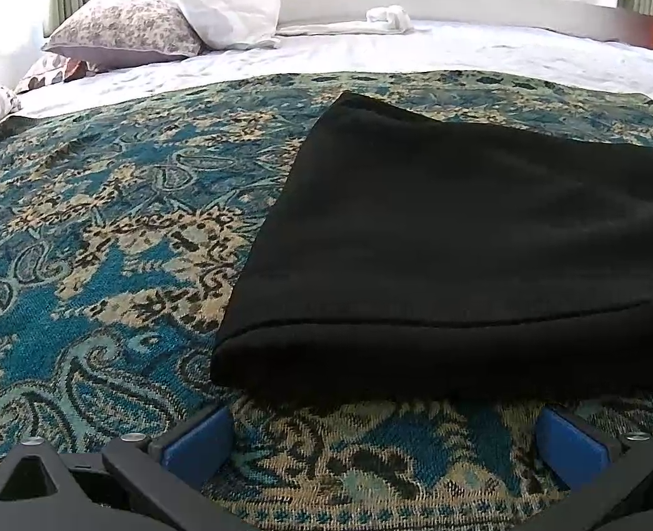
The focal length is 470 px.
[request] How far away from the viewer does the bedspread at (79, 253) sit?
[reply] 252 mm
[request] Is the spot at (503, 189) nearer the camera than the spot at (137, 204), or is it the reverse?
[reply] the spot at (503, 189)
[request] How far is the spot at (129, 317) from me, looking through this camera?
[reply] 197 mm
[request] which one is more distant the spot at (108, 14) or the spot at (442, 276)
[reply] the spot at (108, 14)
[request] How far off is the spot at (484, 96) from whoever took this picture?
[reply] 502 mm
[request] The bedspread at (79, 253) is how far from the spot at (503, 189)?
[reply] 245 mm
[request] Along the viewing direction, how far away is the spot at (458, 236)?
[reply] 204 mm
